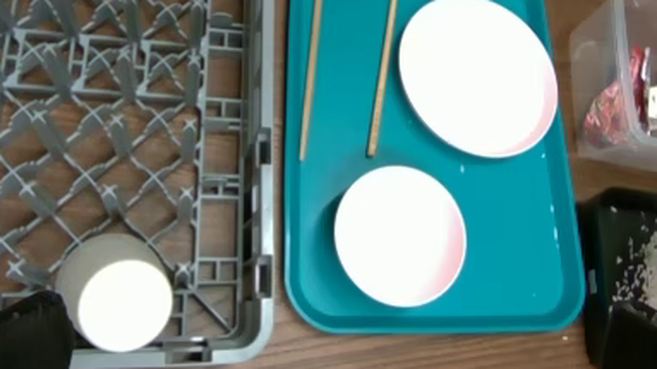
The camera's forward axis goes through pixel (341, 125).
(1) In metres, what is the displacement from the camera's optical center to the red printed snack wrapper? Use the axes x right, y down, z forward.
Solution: (0.277, -0.008, 0.578)
